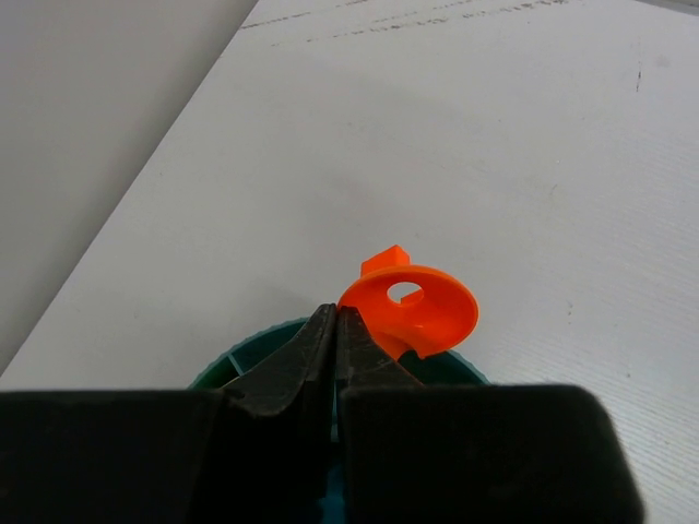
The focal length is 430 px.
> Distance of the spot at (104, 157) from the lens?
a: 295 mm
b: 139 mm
a
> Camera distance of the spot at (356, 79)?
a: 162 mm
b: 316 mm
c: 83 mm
b
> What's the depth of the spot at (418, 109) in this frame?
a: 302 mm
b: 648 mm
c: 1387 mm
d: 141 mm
a
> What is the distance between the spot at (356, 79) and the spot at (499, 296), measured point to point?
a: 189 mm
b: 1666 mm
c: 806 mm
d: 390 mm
a
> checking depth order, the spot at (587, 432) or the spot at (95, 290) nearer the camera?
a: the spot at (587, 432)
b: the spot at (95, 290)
a
